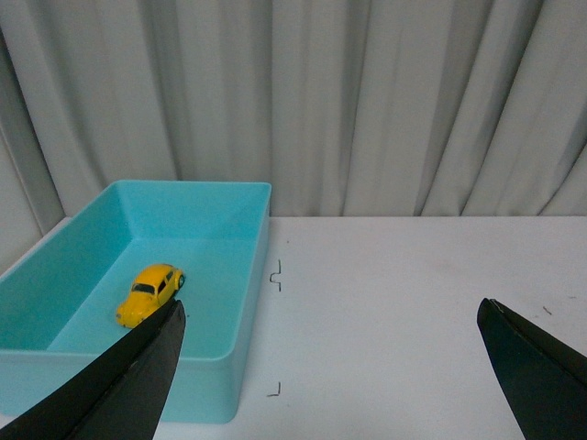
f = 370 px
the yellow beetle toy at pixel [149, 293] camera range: 0.414 meters
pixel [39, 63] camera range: 0.463 meters
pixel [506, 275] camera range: 0.531 meters
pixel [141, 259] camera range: 0.544 meters
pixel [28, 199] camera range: 0.567 meters
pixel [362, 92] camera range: 0.487 meters
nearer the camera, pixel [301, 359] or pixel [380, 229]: pixel [301, 359]
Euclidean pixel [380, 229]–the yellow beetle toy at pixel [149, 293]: 0.393 meters
